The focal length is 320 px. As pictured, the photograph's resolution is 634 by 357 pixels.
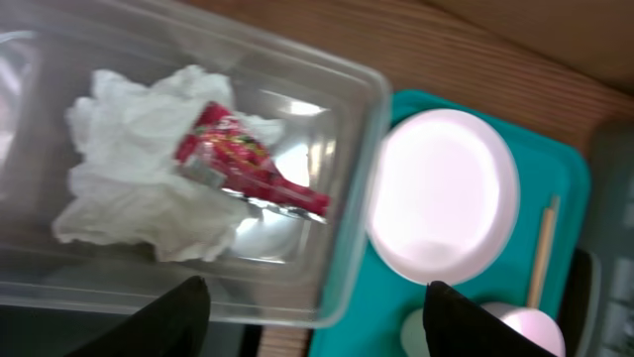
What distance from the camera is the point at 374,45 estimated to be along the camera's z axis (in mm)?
330

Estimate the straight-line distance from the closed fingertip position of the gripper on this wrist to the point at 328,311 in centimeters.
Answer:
14.8

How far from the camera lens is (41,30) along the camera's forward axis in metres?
0.251

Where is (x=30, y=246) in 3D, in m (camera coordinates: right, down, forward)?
(-0.235, 0.054, 0.260)

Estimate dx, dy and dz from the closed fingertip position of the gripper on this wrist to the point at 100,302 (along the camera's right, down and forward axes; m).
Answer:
(-0.129, 0.040, 0.095)

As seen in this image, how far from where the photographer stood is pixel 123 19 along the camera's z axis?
256 millimetres

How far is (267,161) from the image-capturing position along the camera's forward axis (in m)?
0.280

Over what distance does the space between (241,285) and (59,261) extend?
5.86 inches

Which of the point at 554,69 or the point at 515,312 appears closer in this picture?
the point at 515,312

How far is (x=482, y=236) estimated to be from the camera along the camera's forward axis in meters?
0.367

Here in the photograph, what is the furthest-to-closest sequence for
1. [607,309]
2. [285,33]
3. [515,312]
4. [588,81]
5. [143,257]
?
[588,81] > [607,309] > [515,312] > [285,33] > [143,257]

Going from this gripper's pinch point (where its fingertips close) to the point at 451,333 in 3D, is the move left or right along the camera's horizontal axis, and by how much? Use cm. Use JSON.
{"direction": "right", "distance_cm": 3.3}

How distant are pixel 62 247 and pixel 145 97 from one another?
0.463 feet

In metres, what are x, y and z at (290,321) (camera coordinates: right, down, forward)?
(-0.019, 0.097, 0.218)

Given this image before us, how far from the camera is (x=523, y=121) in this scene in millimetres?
384

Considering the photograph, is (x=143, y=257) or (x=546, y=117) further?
(x=546, y=117)

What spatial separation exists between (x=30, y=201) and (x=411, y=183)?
0.343 metres

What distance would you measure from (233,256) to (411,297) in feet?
0.657

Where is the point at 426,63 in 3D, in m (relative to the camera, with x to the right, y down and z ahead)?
(0.117, -0.125, 0.346)

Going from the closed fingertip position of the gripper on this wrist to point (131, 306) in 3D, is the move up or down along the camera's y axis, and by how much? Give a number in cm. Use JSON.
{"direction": "down", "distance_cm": 4.4}

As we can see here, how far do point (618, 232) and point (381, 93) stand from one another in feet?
1.198

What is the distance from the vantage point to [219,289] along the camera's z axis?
30.1 centimetres

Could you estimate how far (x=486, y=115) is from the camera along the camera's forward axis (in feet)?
1.184

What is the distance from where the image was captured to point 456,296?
0.080 meters

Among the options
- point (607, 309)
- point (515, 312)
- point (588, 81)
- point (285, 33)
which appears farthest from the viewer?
point (588, 81)

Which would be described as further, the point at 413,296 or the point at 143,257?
the point at 413,296

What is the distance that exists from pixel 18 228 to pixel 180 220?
127mm
